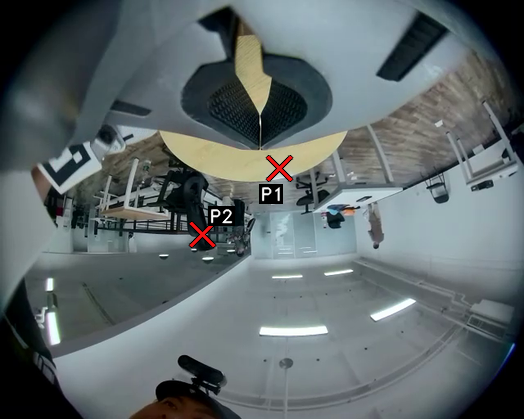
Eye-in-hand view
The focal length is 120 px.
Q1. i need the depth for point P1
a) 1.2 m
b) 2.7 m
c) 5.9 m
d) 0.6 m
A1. d)

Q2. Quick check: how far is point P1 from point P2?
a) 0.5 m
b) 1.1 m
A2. b)

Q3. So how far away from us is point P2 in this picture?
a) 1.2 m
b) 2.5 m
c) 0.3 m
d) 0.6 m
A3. a)

